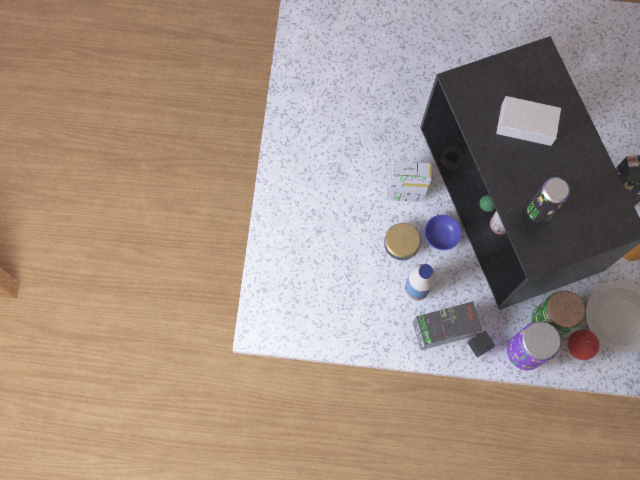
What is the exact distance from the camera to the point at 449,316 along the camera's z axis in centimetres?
203.5

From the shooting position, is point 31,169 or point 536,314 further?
point 31,169

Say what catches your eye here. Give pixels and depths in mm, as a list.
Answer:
- can [548,199]: 1754 mm
- bottle [419,282]: 1991 mm

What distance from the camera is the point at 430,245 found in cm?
213.5

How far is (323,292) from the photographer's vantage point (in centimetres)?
212.3

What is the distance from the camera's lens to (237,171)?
118.30 inches

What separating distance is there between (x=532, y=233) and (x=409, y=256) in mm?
340

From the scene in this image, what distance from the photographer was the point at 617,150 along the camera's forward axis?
2237mm

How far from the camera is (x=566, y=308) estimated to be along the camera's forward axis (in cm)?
197.6

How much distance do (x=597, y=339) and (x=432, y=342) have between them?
0.375 m

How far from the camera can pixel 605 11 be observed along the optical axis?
2.345m

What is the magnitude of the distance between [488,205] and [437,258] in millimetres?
172

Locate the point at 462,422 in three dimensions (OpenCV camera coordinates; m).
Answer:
(0.435, 0.557, 2.790)

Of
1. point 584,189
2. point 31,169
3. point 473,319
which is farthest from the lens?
point 31,169

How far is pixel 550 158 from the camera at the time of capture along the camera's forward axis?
6.293ft

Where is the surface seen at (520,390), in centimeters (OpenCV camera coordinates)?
(61.8, 46.4, 282.0)

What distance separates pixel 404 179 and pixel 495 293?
13.66 inches

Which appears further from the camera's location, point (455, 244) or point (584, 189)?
point (455, 244)
